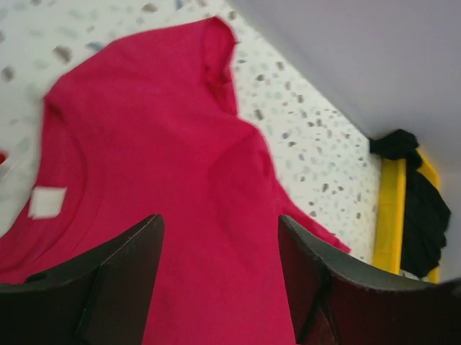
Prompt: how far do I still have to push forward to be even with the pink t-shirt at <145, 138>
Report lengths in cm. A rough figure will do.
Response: 19 cm

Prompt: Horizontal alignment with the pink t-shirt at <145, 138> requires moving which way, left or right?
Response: left

